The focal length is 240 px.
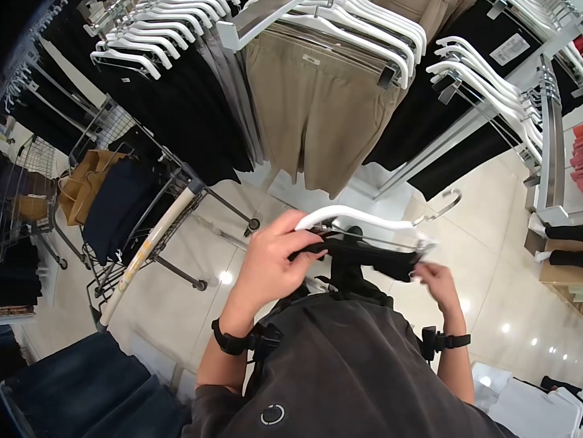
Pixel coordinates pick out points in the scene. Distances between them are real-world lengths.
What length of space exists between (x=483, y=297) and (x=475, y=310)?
0.122 metres

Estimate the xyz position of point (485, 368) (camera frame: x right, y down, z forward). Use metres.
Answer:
(1.627, 1.318, 1.306)

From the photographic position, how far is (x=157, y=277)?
1188mm

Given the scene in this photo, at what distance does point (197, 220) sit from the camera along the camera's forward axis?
150.5 cm

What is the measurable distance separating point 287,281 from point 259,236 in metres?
0.061

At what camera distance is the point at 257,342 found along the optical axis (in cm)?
32.3

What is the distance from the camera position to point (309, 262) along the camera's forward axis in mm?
296

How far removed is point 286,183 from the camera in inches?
57.20

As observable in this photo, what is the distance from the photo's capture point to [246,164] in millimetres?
1075

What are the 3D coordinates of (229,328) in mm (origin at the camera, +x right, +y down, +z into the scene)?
(-89, 144, 299)

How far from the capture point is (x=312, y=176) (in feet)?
2.973

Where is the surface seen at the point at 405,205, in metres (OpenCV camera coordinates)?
(0.744, -0.097, 1.474)

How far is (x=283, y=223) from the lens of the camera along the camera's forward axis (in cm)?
28.5

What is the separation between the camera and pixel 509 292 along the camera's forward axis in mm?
1367

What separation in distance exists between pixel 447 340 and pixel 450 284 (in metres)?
0.120

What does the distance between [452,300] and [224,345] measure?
42.6cm

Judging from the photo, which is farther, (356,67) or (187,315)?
(187,315)

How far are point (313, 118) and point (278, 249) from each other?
0.407 meters

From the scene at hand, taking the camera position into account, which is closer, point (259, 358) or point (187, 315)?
point (259, 358)

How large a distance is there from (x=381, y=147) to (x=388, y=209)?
53.8 centimetres
